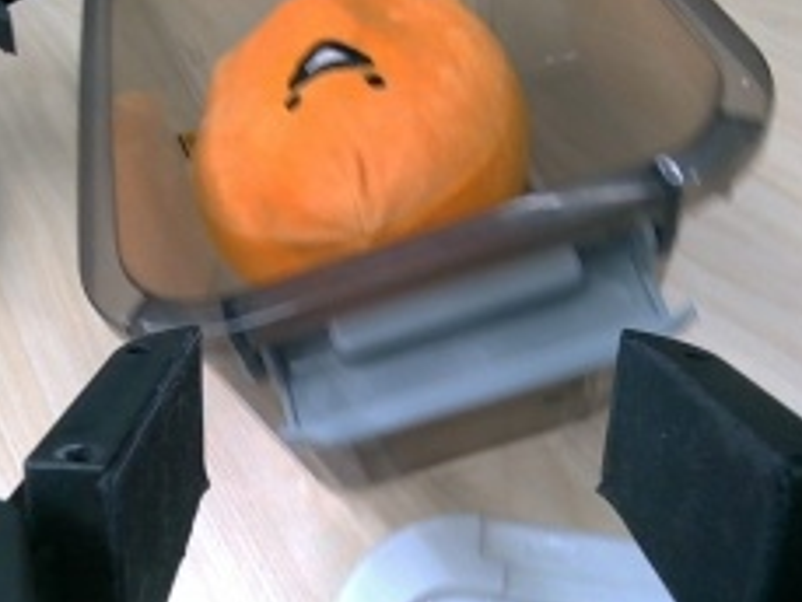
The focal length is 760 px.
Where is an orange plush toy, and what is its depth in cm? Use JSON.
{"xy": [362, 145], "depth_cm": 22.4}
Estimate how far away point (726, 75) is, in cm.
17.1
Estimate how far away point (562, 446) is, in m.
0.26
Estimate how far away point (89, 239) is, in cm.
18.7
